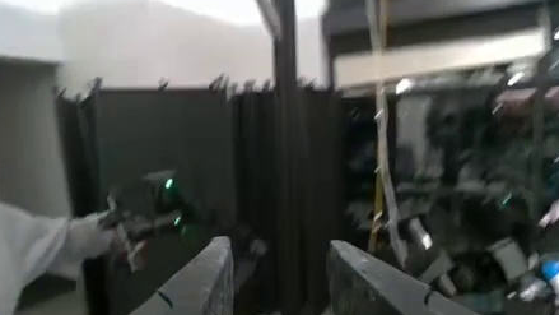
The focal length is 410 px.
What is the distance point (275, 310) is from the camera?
3184 millimetres

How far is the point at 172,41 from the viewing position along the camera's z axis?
9.850ft

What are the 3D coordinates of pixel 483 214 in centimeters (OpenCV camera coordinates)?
(26.6, 7.6, 55.5)

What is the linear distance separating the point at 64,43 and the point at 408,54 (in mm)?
2924

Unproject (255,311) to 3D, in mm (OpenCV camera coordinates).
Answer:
(-185, 1177, 3072)

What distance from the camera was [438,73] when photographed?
354.3cm

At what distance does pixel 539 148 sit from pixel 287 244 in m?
3.14

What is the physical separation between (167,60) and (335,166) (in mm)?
1513

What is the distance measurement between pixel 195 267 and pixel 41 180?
381.8 centimetres

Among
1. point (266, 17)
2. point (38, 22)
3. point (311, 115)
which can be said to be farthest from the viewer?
point (38, 22)

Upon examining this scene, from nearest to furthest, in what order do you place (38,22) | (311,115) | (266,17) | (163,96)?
(266,17) → (163,96) → (311,115) → (38,22)

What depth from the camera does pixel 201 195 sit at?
262.0cm

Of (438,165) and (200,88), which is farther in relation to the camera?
(438,165)

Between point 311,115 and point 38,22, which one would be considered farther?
point 38,22

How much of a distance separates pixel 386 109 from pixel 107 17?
2442mm

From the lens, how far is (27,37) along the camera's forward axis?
3240mm

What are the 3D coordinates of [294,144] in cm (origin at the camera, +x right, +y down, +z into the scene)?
(2.7, -2.3, 77.6)

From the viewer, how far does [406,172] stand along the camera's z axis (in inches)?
145.79

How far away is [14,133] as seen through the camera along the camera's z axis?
3211 mm

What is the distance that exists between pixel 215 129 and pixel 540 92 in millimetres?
2435

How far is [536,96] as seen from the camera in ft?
10.62

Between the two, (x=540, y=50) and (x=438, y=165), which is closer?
(x=540, y=50)

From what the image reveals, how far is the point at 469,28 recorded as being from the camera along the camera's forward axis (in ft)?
11.06
